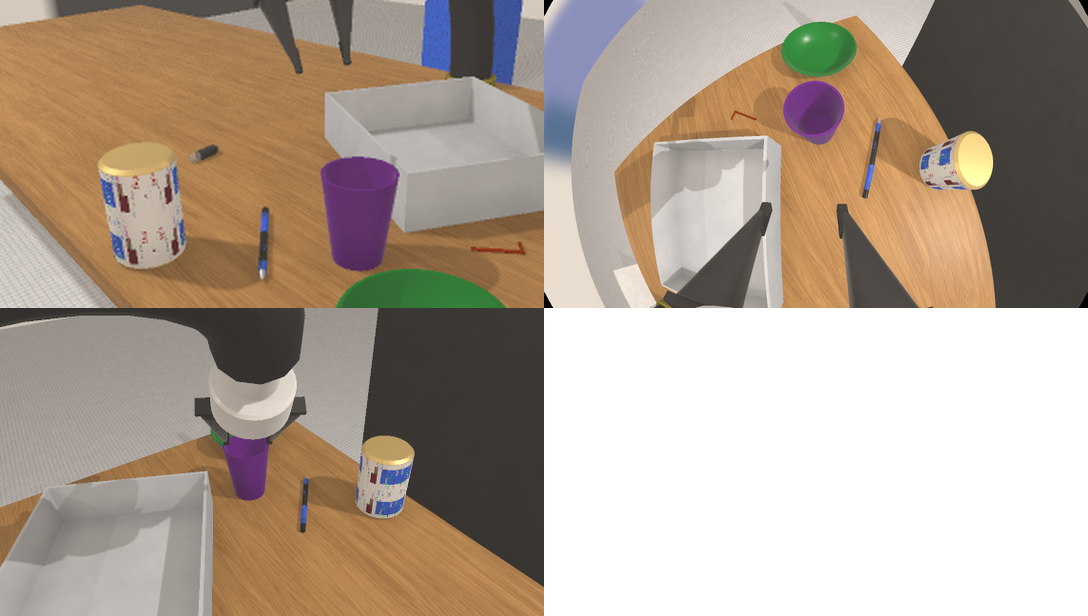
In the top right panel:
Can you tell how far the cup at [814, 111] is from the camera?
Options: 11.6 inches | 2.5 inches | 4.2 inches | 6.9 inches
11.6 inches
Does the hex key at [742, 114] or the can at [958, 162] sit farther from the camera?
Options: the can | the hex key
the hex key
I'm checking: the spot at pixel [848, 171] further than 20 inches from the camera?
Options: No | Yes
No
How much distance separates the camera from the bin at [715, 208]?
Options: 17.2 inches | 8.2 inches | 11.9 inches
11.9 inches
Order the pen at [872, 160] and the bowl at [818, 48] by distance to the camera: which is closest?
Options: the bowl | the pen
the pen
What's the z-distance of the spot at pixel [898, 85] from the camera?
Options: 5.8 inches | 12.3 inches
12.3 inches
